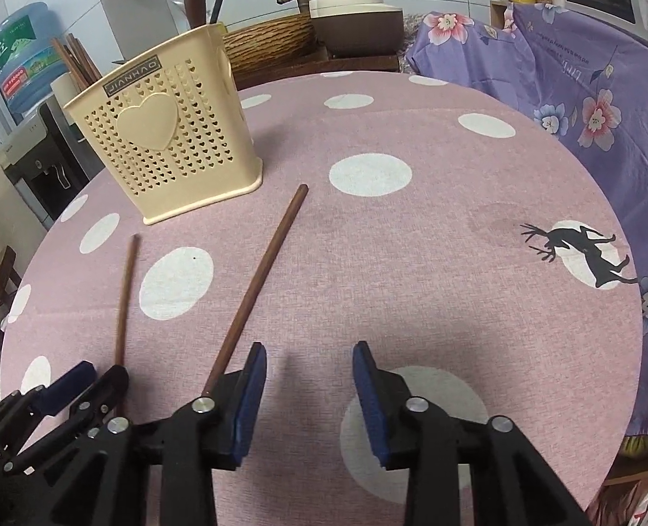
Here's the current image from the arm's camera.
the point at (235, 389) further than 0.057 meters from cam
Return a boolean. true
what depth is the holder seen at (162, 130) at ~0.194 meters
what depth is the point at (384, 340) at ~0.148 meters
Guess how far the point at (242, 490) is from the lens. ~0.106 meters
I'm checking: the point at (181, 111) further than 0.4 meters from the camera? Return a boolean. false
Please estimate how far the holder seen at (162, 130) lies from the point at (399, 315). ~0.223 meters
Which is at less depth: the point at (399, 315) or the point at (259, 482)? the point at (259, 482)
